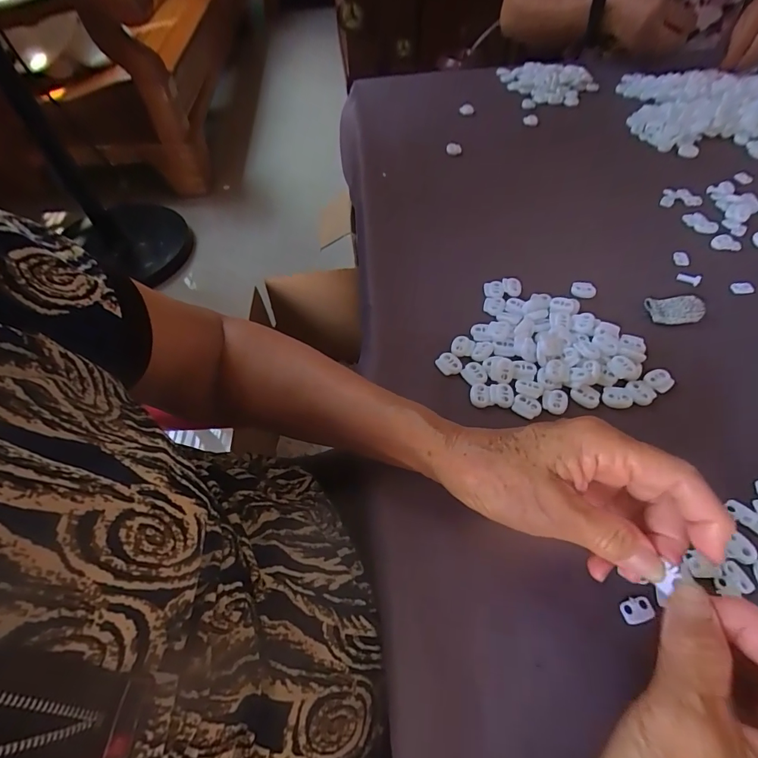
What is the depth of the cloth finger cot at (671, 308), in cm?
39.4
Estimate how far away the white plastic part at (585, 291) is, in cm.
41.8
